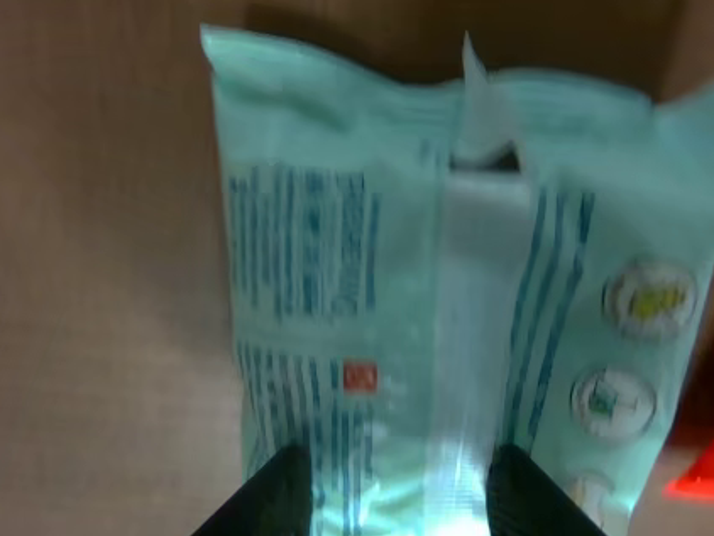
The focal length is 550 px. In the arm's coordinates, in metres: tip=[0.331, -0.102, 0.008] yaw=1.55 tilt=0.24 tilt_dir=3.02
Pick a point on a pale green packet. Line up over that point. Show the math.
Pale green packet: pixel (400, 349)
Going straight down, the gripper lands at: (389, 475)
Offset right in the image: about 0.001 m
Offset up in the image: about 0.026 m
Image right, in the arm's axes = (cos(yaw), sin(yaw)) = (cos(1.55), sin(1.55)) = (0.021, 1.000)
Image up, in the arm's axes = (-sin(yaw), cos(yaw)) = (-1.000, 0.021)
Move = offset right * image right + offset up * image up = 0.001 * (0.021, 1.000) + 0.026 * (-1.000, 0.021) = (-0.026, 0.002) m
Goal = tip + move = (0.331, -0.102) + (-0.026, 0.002) = (0.305, -0.100) m
Distance to move = sqrt((-0.026)^2 + 0.002^2) = 0.026 m
Lined up before the move (within 0.02 m)? 0.026 >= 0.02, so no
